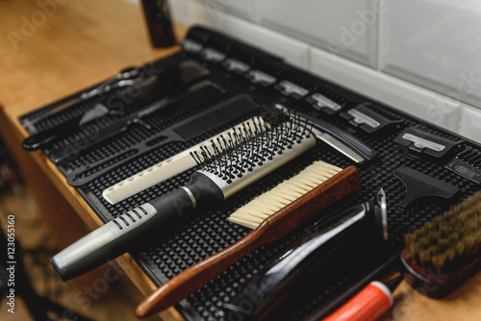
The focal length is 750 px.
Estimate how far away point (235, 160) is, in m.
0.587
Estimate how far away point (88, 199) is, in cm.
60.6
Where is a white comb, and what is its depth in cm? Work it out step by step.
Position in the image: (169, 165)
Endpoints: (106, 200), (262, 119)
Span in pixels = √((262 - 106)² + (200 - 119)²) = 176 px
Physical span ≈ 14.3 cm
Distance from the camera = focal length × physical span / span in pixels = 750 × 14.3 / 176 = 60.9 cm
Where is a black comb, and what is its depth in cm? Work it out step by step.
Position in the image: (168, 136)
Endpoints: (68, 181), (253, 102)
Span in pixels = √((253 - 68)² + (181 - 102)²) = 201 px
Physical span ≈ 17.9 cm
Distance from the camera = focal length × physical span / span in pixels = 750 × 17.9 / 201 = 66.8 cm
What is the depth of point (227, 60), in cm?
75.8
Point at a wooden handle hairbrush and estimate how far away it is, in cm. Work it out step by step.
Position in the image: (251, 241)
Endpoints: (136, 314), (357, 172)
Span in pixels = √((357 - 136)² + (314 - 172)²) = 263 px
Physical span ≈ 18.4 cm
Distance from the camera = focal length × physical span / span in pixels = 750 × 18.4 / 263 = 52.5 cm
